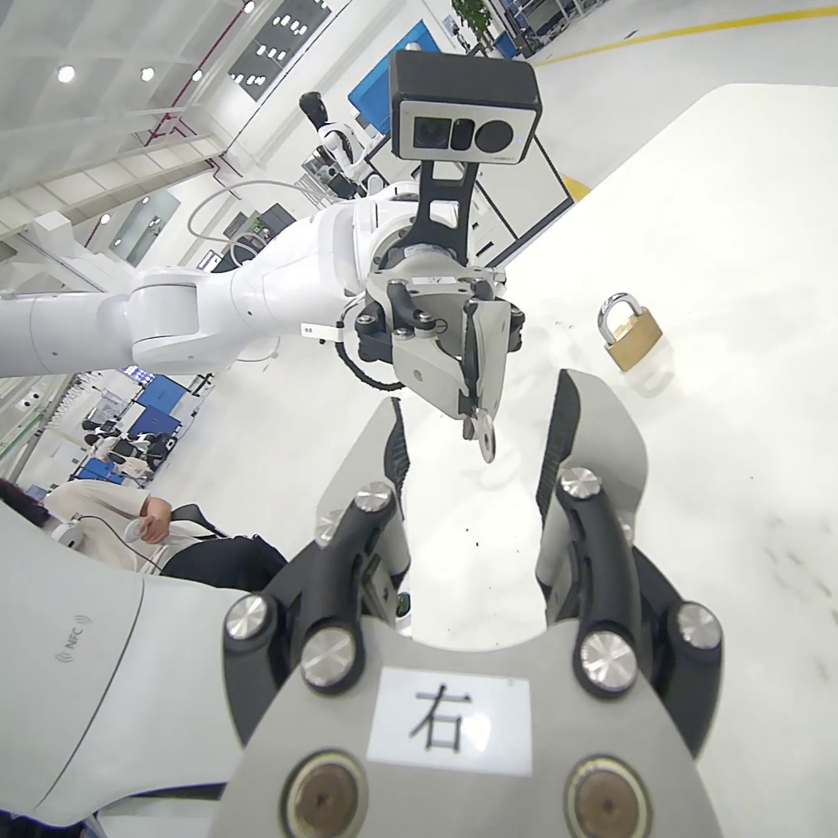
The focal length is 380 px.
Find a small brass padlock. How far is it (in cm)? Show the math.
Position in the image: (631, 334)
Endpoints: (605, 344), (650, 312)
Size in the image = √((650 − 605)² + (344 − 312)²) = 55 px
Physical size ≈ 4.2 cm
Distance = focal length × physical size / size in the image = 380 × 4.2 / 55 = 29.0 cm
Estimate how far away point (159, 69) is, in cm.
441.9
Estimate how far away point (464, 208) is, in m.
0.23
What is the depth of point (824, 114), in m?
0.30
